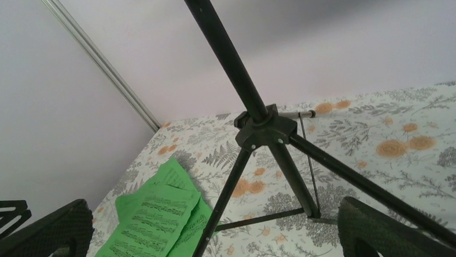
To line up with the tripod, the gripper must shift right.
